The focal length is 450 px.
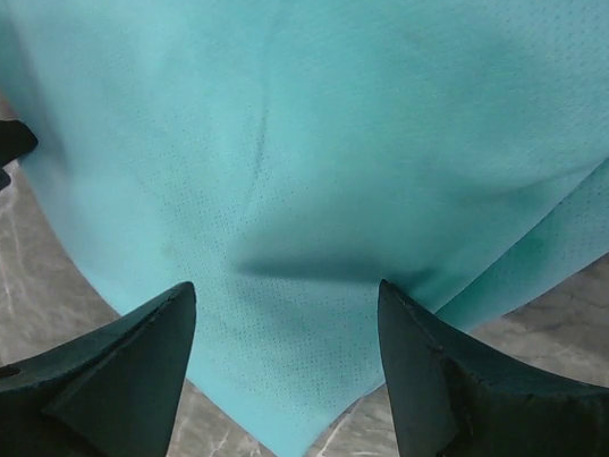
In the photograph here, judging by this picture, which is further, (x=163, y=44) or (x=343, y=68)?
(x=163, y=44)

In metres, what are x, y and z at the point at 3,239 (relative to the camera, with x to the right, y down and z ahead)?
(-0.228, 0.009, 0.332)

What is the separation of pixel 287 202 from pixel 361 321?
5.2 cm

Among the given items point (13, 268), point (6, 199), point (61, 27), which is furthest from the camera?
point (13, 268)

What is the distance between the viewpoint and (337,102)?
131 millimetres

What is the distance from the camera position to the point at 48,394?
0.064 meters

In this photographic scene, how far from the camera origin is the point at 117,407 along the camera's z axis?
0.087 meters

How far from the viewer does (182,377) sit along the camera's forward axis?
13.2cm

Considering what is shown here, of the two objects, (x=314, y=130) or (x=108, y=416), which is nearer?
(x=108, y=416)

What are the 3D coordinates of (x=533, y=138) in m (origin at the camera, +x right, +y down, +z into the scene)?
(0.055, -0.022, 0.108)

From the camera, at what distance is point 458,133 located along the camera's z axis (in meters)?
0.116

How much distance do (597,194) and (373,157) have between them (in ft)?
0.191

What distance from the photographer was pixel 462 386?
0.072 meters

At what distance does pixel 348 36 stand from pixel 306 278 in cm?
8.6

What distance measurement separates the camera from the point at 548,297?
13.5 cm

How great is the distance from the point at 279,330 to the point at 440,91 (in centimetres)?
11.2

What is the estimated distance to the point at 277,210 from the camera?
6.24 inches

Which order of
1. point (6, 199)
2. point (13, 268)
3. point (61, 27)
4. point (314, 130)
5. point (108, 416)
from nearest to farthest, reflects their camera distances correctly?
1. point (108, 416)
2. point (314, 130)
3. point (61, 27)
4. point (6, 199)
5. point (13, 268)

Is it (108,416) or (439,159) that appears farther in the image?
(439,159)

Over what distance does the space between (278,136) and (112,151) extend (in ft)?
0.296

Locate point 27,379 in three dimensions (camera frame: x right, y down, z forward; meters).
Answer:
(-0.044, 0.024, 0.069)

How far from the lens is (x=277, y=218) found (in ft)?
0.525

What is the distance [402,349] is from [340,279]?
0.050 meters
